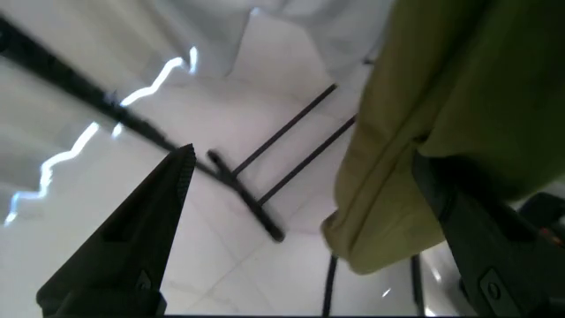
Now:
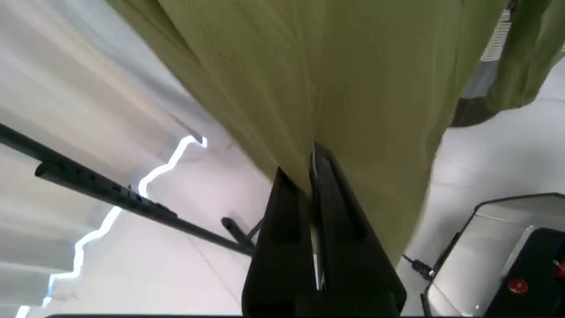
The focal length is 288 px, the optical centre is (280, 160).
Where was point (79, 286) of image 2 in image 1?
[44, 208]
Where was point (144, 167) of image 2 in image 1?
[123, 87]
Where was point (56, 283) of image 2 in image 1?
[20, 202]
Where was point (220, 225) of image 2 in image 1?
[206, 157]
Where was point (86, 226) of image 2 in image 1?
[55, 146]
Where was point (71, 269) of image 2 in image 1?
[36, 189]
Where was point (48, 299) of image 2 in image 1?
[13, 215]
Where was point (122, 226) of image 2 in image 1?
[94, 150]
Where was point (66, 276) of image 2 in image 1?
[32, 195]
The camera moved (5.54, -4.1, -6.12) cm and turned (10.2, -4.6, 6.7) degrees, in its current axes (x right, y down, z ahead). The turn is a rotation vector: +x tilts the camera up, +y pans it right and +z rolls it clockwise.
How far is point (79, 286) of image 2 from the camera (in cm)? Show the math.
In image 1: (44, 208)
Lens distortion: small
With the camera's turn undone = (44, 208) rotated by (-10.2, 4.6, -6.7) degrees = (79, 284)
Disparity in y = 284 - 286 = -2 px, too small to triangulate
Depth ≈ 120.4 cm
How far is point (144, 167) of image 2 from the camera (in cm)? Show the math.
In image 1: (123, 87)
Lens distortion: small
With the camera's turn undone = (123, 87) rotated by (-10.2, 4.6, -6.7) degrees = (151, 158)
Disparity in y = 158 - 167 = -9 px, too small to triangulate
Depth ≈ 126.9 cm
